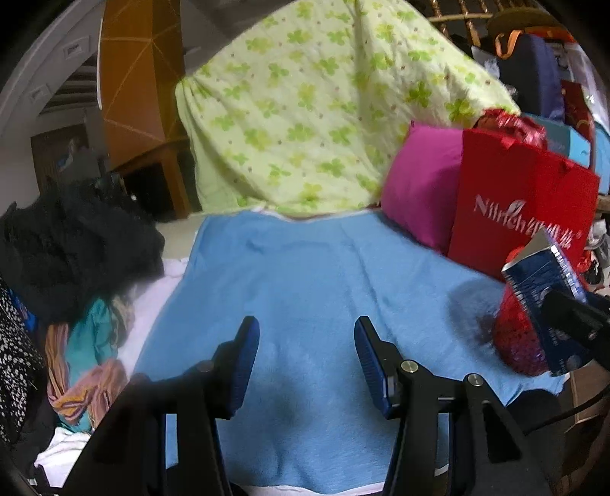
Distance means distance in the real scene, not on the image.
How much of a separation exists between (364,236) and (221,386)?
2.166 feet

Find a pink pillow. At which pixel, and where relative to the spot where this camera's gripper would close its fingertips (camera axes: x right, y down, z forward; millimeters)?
(419,183), offset (318, -251, 436)

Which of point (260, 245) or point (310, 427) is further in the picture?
point (260, 245)

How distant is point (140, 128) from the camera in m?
0.755

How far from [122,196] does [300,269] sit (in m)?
0.897

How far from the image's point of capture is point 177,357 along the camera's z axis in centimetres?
39.0

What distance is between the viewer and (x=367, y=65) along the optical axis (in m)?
0.714

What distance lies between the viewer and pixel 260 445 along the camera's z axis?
25.1 centimetres

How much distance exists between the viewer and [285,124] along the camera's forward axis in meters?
0.959

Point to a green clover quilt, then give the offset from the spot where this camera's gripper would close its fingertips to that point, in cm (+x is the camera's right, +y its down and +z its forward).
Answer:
(324, 114), offset (9.4, -72.4, 80.7)

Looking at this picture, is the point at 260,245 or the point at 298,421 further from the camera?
the point at 260,245

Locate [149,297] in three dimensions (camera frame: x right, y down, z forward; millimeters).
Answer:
(-476, 111, 600)

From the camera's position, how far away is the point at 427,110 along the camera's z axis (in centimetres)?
61.7

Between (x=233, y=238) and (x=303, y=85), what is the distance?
79.4 centimetres

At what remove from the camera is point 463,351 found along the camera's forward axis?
305 millimetres

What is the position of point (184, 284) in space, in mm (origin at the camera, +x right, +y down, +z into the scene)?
(-349, 67, 618)

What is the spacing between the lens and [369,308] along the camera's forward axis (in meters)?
0.438

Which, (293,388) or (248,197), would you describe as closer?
(293,388)

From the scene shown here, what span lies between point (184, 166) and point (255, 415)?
111.0cm
